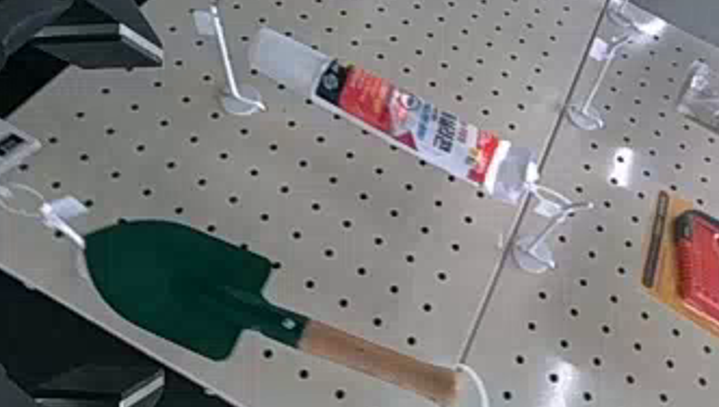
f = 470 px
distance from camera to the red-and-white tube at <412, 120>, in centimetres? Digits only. 31.5
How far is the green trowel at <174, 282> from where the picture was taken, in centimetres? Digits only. 25.1
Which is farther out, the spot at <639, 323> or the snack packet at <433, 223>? Not found.
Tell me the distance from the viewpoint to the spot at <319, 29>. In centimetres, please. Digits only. 46.8
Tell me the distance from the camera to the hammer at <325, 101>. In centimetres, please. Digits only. No hammer in view.
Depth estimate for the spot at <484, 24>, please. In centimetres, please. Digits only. 50.6
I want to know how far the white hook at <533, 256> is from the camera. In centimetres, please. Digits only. 38.8
